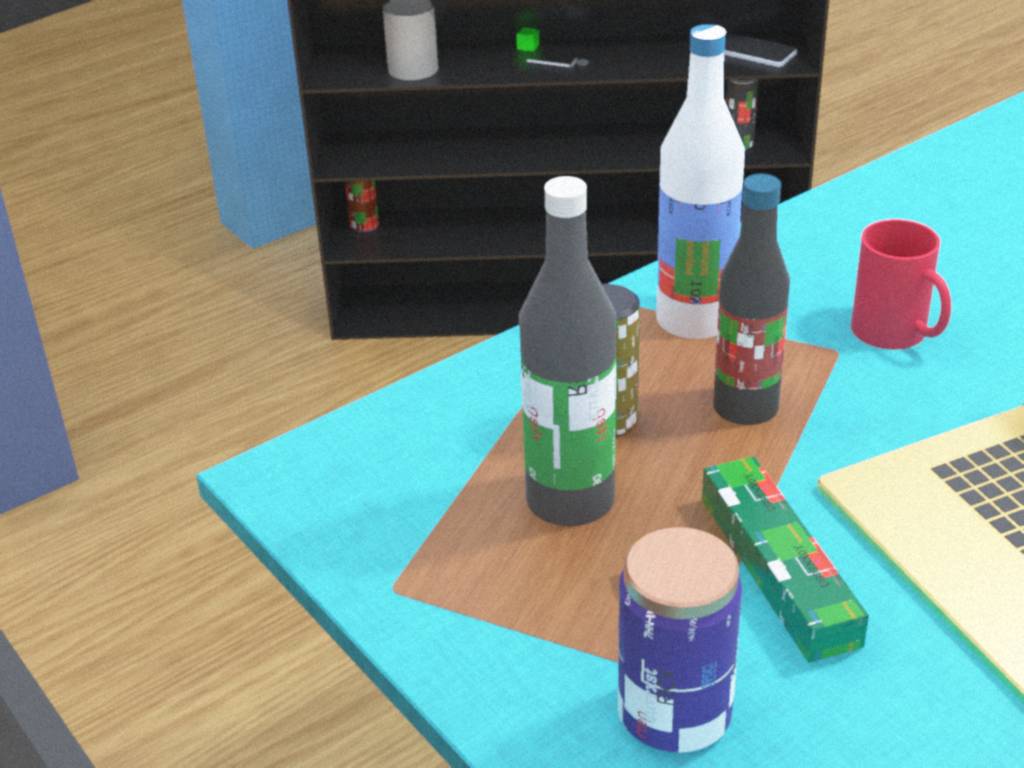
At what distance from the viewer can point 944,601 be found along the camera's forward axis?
1.16m

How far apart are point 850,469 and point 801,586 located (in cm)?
18.0

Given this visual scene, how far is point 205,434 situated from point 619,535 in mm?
1492

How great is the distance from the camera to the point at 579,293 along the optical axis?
1141 millimetres

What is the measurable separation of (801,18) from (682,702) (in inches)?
72.86

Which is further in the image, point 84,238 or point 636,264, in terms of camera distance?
point 84,238

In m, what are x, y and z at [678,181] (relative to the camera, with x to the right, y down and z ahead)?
(0.152, -0.184, 1.376)

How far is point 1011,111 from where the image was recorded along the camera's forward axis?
5.998 feet

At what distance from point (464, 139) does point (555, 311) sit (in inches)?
63.80

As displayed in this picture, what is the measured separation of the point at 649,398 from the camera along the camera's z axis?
139.6cm

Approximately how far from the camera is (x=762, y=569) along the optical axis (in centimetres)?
117.8

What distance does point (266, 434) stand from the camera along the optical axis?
2601mm

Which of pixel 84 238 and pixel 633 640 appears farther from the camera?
pixel 84 238

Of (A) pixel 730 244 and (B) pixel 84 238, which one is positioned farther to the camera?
(B) pixel 84 238

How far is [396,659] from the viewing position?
1.15 meters

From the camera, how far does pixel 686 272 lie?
4.683ft

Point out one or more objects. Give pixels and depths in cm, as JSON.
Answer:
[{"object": "bottle", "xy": [698, 196], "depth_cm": 137.6}]

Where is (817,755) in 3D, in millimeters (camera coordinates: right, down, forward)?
(215, 261, 1062)
